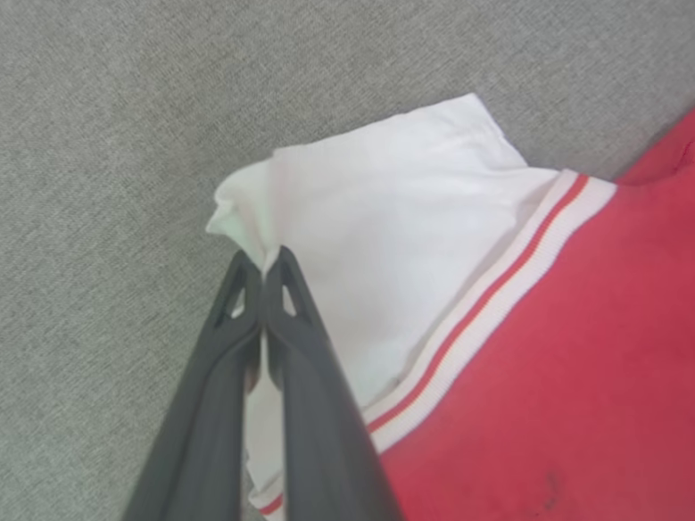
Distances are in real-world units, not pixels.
spatial distance the spot at (486, 144) to the spot at (80, 142) ... 159 mm
sensor-to-spot at (674, 48) distance ... 187 mm
closer: the spot at (612, 334) or the spot at (220, 50) ... The spot at (220, 50)
the spot at (505, 470) camera depth ... 181 mm
depth diff the spot at (528, 423) - the spot at (80, 142) ... 28 mm
distance between the spot at (505, 470) and the spot at (220, 50) ... 198 mm
the spot at (612, 334) distance from the spot at (674, 48) ... 120 mm
